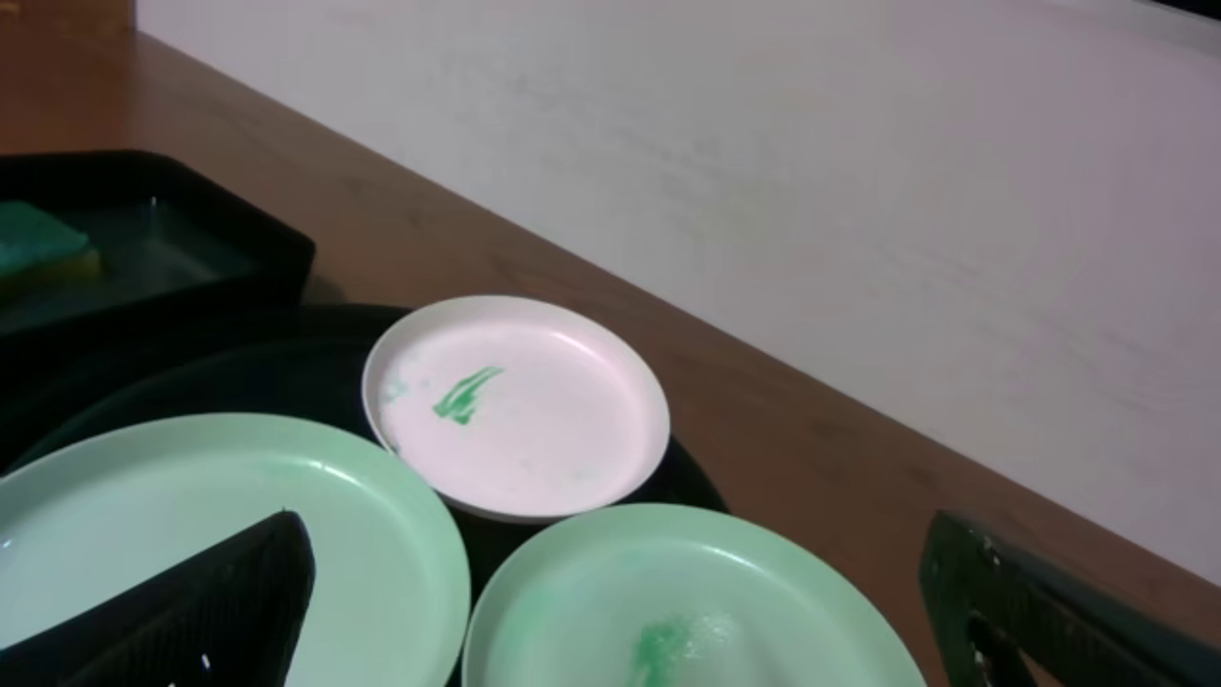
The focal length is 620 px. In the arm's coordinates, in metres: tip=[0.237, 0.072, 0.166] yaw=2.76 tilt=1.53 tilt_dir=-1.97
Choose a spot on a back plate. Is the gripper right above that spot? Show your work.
Back plate: pixel (517, 405)
Spot straight below the gripper: below the image
Offset right in the image ≈ -0.013 m
Offset up in the image ≈ 0.256 m
Image right, in the arm's axes = (cos(yaw), sin(yaw)) = (cos(2.76), sin(2.76)) = (-0.928, 0.372)
Image up, in the arm's axes = (-sin(yaw), cos(yaw)) = (-0.372, -0.928)
Move = offset right * image right + offset up * image up = -0.013 * (-0.928, 0.372) + 0.256 * (-0.372, -0.928) = (-0.083, -0.242) m
Goal = tip + move = (0.237, 0.072) + (-0.083, -0.242) = (0.154, -0.170) m
Length of the move = sqrt((-0.083)^2 + (-0.242)^2) = 0.256 m
Lined up (within 0.02 m)? 0.256 >= 0.02, so no
